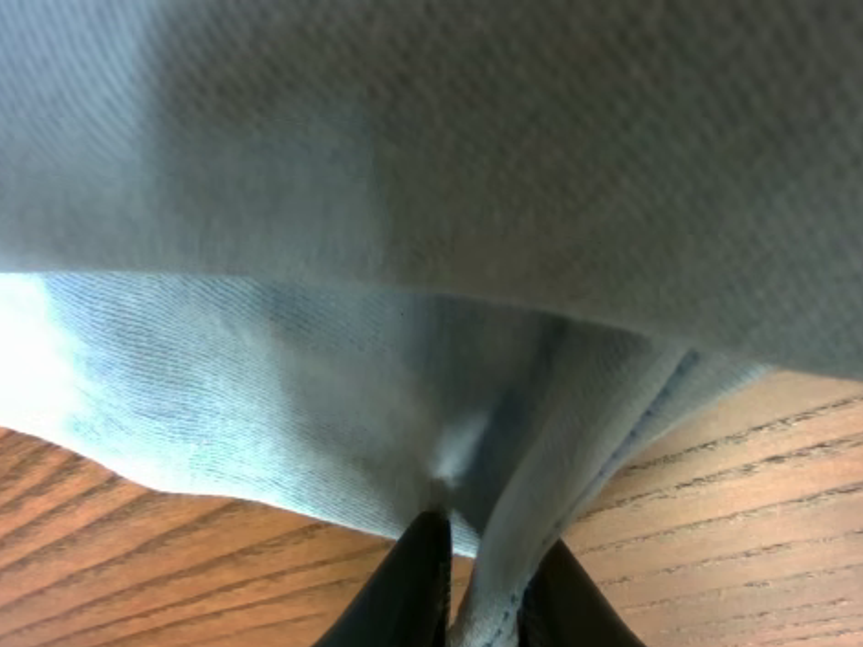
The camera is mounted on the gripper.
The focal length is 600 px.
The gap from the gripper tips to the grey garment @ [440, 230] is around 6.4 centimetres.
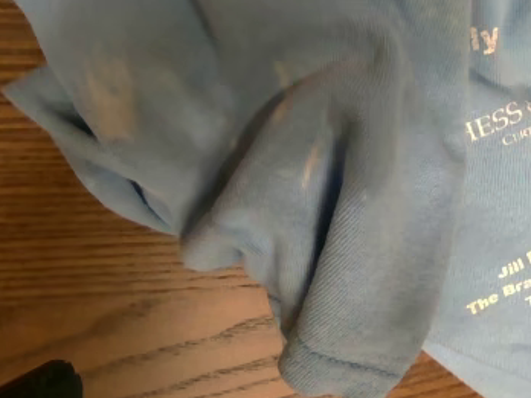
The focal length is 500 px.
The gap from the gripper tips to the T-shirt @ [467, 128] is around 9.3 centimetres.
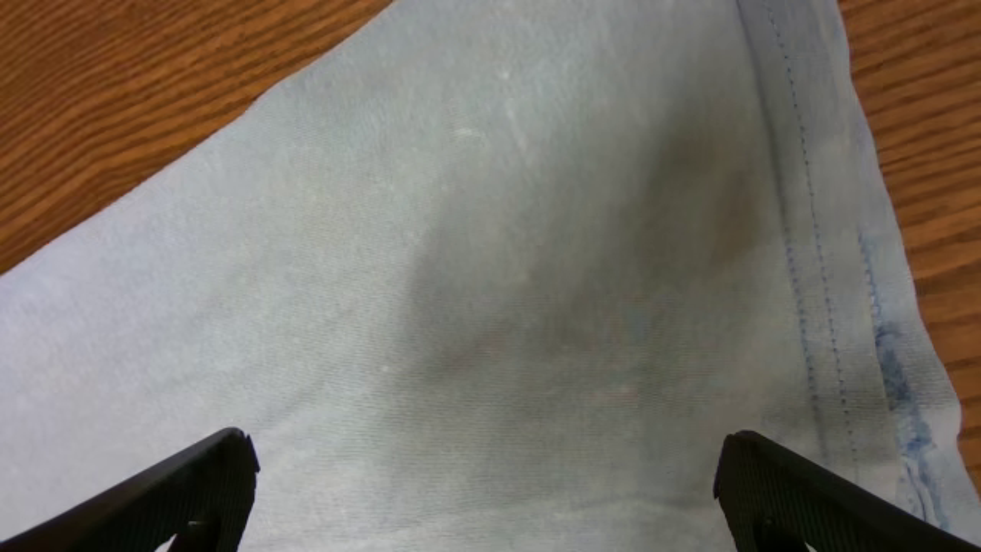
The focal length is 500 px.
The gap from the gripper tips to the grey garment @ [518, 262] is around 6.4 centimetres.
